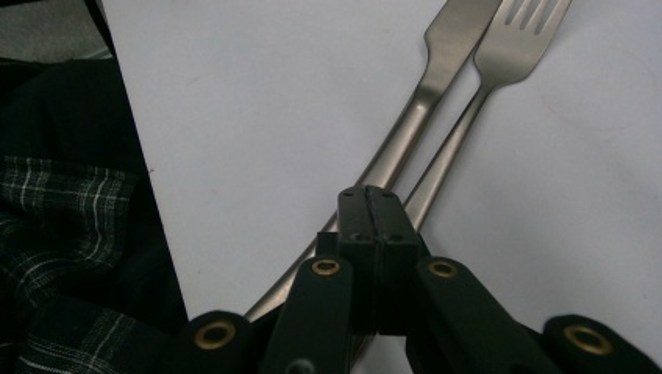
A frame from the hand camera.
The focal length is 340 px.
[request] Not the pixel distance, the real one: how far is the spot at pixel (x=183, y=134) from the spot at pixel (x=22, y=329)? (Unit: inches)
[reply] 5.6in
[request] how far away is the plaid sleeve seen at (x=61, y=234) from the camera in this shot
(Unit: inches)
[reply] 8.7in
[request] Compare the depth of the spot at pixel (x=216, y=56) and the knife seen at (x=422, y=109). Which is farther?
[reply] the spot at pixel (x=216, y=56)
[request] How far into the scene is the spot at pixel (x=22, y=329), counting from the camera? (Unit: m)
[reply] 0.179m
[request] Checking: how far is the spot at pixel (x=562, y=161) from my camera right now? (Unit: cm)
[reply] 11.6cm
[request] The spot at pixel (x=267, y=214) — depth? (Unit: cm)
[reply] 12.5cm
